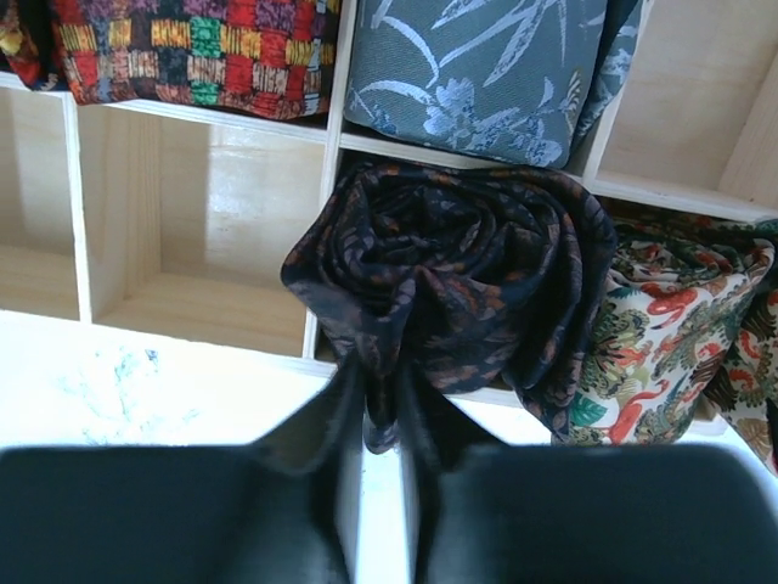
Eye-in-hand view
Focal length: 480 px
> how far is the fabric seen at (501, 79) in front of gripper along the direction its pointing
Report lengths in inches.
1.0 inches.
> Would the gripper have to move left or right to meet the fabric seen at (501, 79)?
Right.
